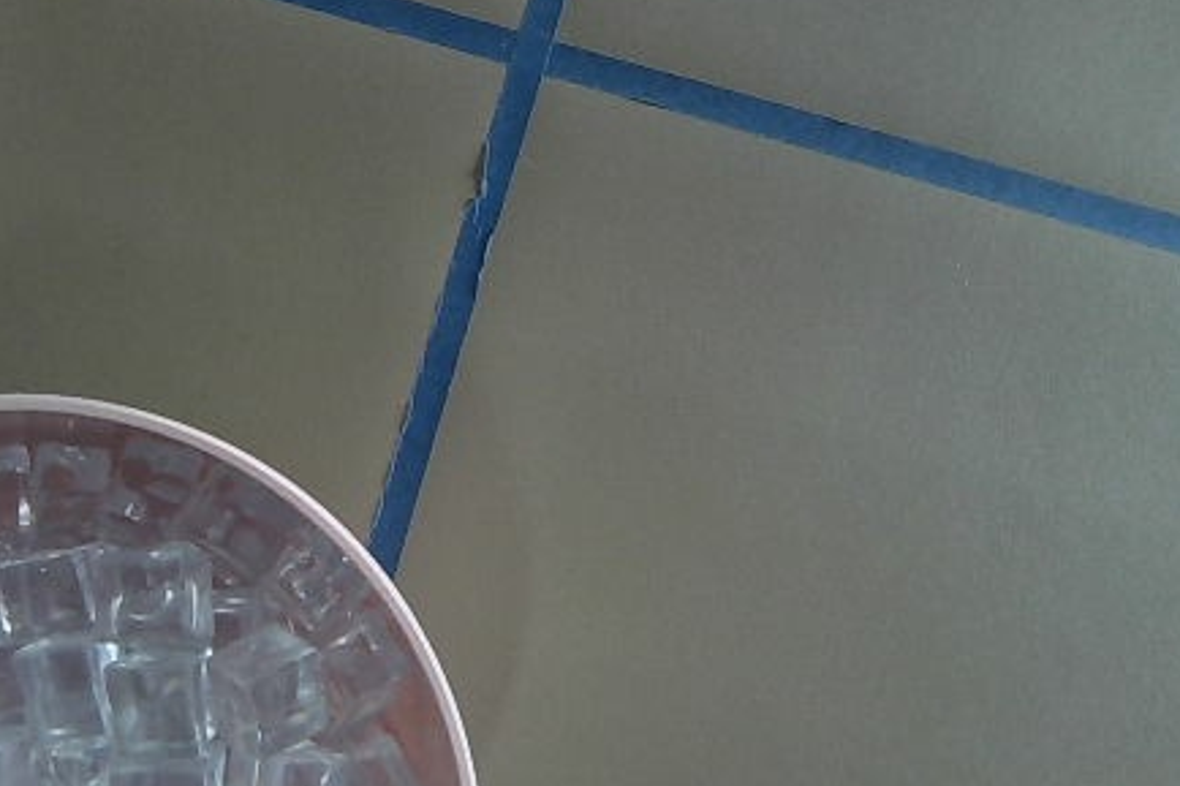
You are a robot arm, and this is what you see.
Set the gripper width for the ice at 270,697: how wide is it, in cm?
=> About 2.6cm, judging by the image.
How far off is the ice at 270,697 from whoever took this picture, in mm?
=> Roughly 312mm from the viewpoint.
